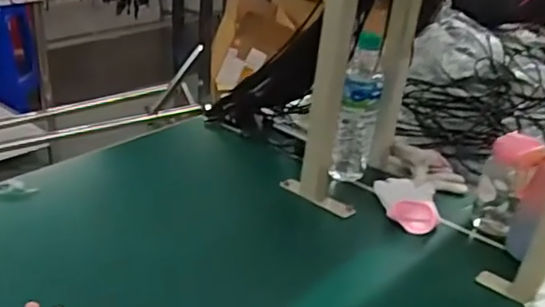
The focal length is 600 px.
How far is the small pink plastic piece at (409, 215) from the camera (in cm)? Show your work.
Edge pixels: (386, 214), (439, 219)
Physical size ≈ 7.4 cm
Apparent size = √((439 - 386)² + (219 - 214)²) = 53 px
Depth = focal length × physical size / apparent size = 600 × 7.4 / 53 = 83.8 cm
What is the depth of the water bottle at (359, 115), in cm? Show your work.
Edge pixels: (372, 31), (346, 182)
Physical size ≈ 23.0 cm
Apparent size = √((372 - 346)² + (182 - 31)²) = 153 px
Depth = focal length × physical size / apparent size = 600 × 23.0 / 153 = 90.2 cm
